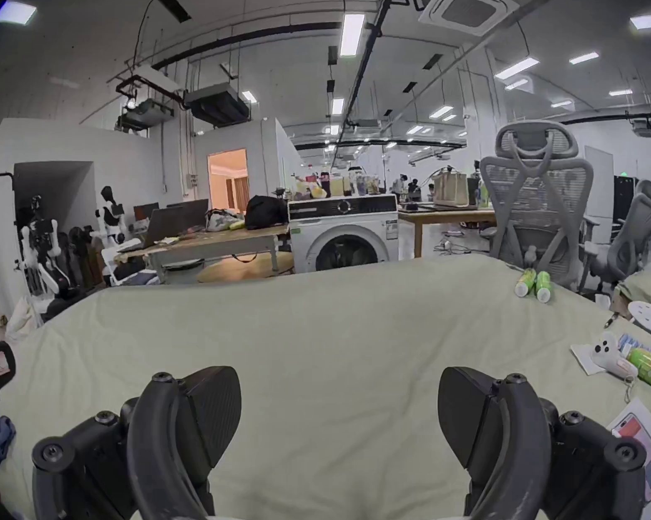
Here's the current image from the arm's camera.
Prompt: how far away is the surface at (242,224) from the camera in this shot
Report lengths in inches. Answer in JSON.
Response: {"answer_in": 49.5}

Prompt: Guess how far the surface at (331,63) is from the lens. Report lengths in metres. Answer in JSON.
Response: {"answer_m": 5.207}

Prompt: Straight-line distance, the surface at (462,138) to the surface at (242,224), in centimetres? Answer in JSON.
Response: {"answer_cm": 771.5}

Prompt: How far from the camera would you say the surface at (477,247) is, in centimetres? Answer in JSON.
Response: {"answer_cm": 320.4}

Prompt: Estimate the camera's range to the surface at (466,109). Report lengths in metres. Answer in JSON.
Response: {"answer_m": 4.856}

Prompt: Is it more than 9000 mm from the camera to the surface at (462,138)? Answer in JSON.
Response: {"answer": false}

